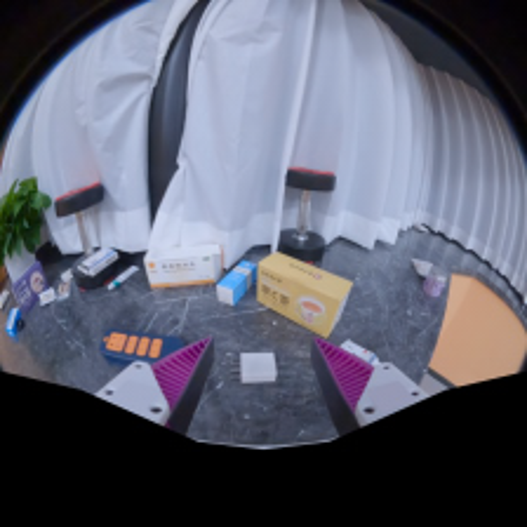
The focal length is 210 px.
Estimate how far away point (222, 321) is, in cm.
38.8
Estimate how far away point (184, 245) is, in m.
0.485
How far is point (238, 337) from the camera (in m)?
0.356
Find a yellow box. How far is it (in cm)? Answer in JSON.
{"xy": [316, 299], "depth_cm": 34.0}
